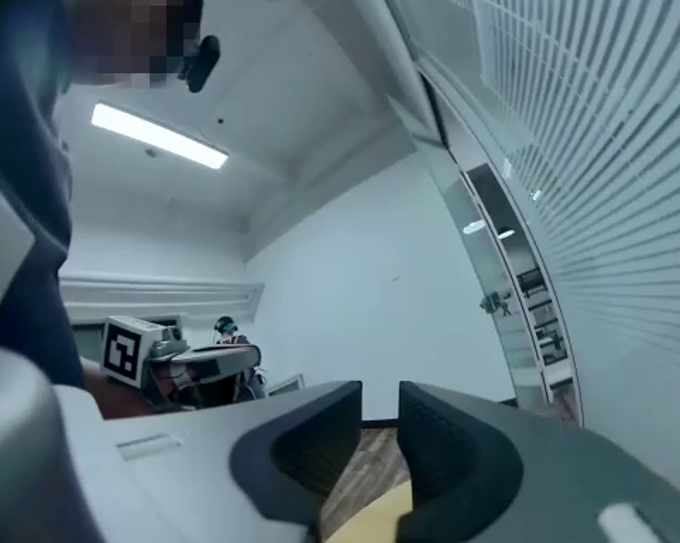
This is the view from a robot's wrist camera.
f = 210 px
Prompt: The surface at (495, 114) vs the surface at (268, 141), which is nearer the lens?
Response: surface at (495, 114)

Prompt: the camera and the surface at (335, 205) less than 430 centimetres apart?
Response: Yes

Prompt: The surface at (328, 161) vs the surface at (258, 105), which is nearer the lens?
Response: surface at (258, 105)

